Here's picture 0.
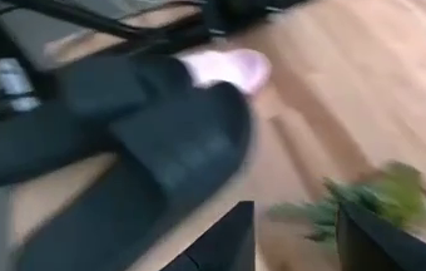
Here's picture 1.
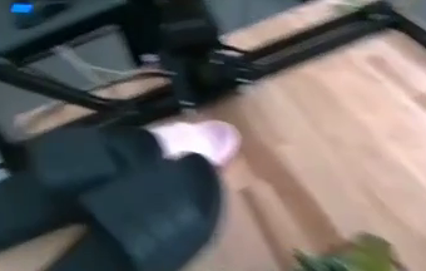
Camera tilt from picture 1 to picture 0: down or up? Down.
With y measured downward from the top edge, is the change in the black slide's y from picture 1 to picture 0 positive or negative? Negative.
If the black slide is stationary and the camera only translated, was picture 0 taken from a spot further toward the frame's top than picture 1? No.
